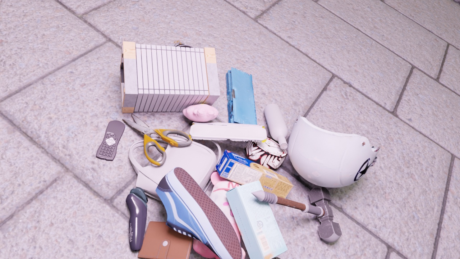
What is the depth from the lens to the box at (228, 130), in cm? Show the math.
Edges: (189, 130), (267, 133)
True size parallel to the image plane: about 21.6 cm
Size in pixels = sqrt((267 - 189)^2 + (133 - 130)^2) = 78 px
Focal length: about 330 px
Distance from the camera = focal length * true size / size in pixels = 330 * 21.6 / 78 = 91.4 cm
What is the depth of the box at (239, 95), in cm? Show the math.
Edges: (239, 70), (242, 123)
True size parallel to the image plane: about 17.2 cm
Size in pixels = sqrt((242 - 239)^2 + (123 - 70)^2) = 53 px
Distance from the camera = focal length * true size / size in pixels = 330 * 17.2 / 53 = 107.1 cm
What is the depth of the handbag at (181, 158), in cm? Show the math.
Edges: (128, 156), (217, 159)
True size parallel to the image plane: about 23.2 cm
Size in pixels = sqrt((217 - 128)^2 + (159 - 156)^2) = 89 px
Distance from the camera = focal length * true size / size in pixels = 330 * 23.2 / 89 = 86.0 cm
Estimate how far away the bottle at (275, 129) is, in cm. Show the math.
Edges: (270, 103), (284, 150)
True size parallel to the image plane: about 14.5 cm
Size in pixels = sqrt((284 - 270)^2 + (150 - 103)^2) = 49 px
Distance from the camera = focal length * true size / size in pixels = 330 * 14.5 / 49 = 97.7 cm
